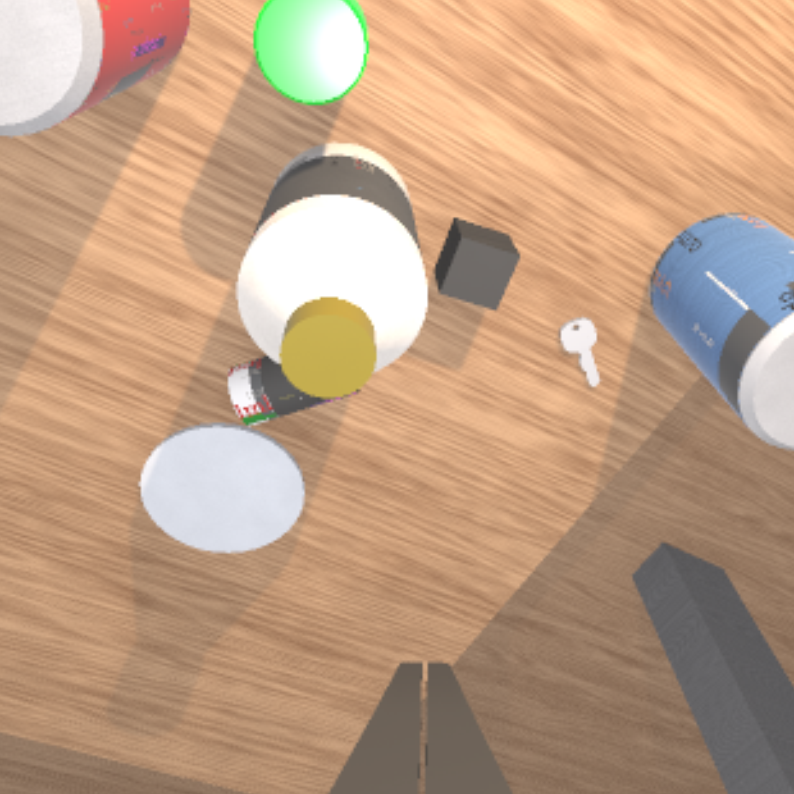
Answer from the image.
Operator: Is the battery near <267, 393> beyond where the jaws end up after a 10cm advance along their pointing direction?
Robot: yes
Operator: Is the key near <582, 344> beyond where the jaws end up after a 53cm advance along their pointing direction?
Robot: no
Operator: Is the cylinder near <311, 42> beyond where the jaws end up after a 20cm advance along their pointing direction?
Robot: no
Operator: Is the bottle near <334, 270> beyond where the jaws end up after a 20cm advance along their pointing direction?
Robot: no
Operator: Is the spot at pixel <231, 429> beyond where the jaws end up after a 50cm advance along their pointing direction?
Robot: no
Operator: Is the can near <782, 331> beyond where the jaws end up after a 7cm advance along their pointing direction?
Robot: yes
